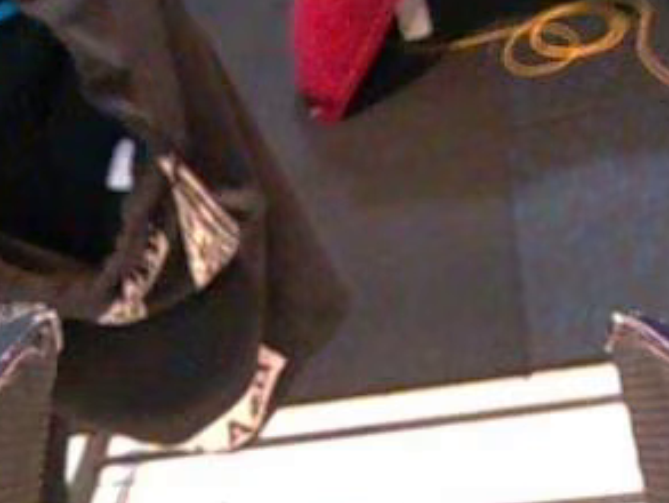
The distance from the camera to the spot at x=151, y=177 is 44.2 cm.
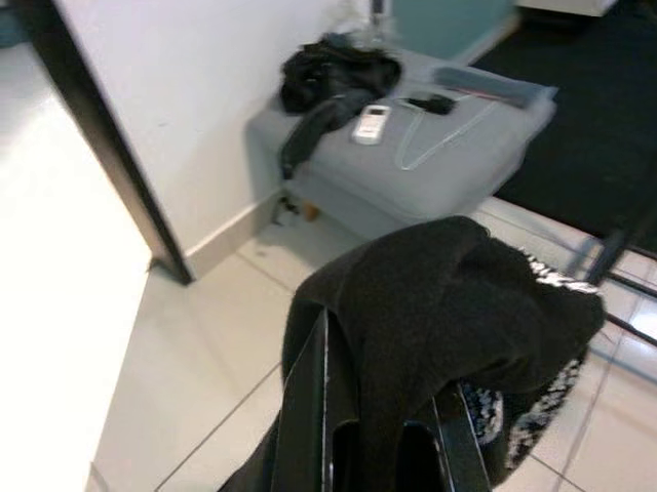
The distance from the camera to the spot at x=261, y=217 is 122.0 cm.
